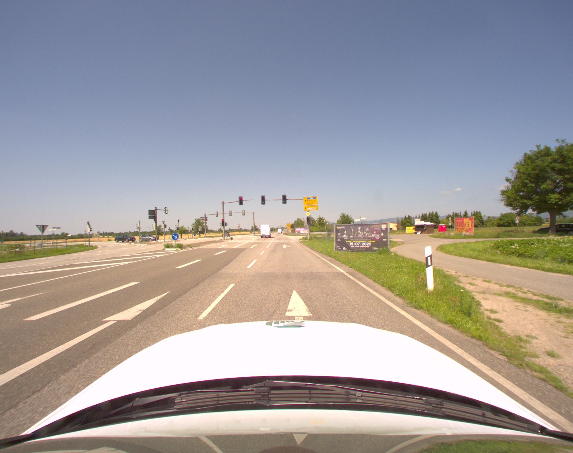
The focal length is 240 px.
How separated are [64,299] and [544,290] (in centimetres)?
1147

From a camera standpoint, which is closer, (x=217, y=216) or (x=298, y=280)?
(x=298, y=280)

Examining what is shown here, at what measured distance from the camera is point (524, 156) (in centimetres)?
3146

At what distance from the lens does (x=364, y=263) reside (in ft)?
33.7

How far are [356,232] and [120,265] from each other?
1331 cm

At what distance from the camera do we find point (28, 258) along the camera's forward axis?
17259 millimetres

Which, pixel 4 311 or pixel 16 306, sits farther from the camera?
pixel 16 306

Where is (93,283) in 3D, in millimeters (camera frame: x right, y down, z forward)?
(-5926, 1710, 7195)

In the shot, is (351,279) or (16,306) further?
(351,279)

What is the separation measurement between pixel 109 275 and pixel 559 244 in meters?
21.2

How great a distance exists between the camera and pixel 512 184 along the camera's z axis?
3262cm

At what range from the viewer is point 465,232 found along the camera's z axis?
3417 cm

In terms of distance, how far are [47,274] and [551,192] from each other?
4556cm

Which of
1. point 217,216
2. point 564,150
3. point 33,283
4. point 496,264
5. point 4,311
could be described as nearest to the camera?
point 4,311

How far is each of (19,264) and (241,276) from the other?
1460cm

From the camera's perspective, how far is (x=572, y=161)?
87.9ft

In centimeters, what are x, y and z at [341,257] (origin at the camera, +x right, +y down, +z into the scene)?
(288, 161, 1271)

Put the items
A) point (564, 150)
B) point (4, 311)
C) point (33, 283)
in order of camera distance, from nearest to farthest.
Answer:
point (4, 311), point (33, 283), point (564, 150)

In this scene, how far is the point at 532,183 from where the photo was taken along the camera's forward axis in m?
29.2

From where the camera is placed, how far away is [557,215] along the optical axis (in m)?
30.5

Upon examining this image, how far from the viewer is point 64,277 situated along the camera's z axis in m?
8.03

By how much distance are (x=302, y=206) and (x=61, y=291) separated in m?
31.1

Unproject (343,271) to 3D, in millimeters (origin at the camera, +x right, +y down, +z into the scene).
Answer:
(2121, 1637, 8966)
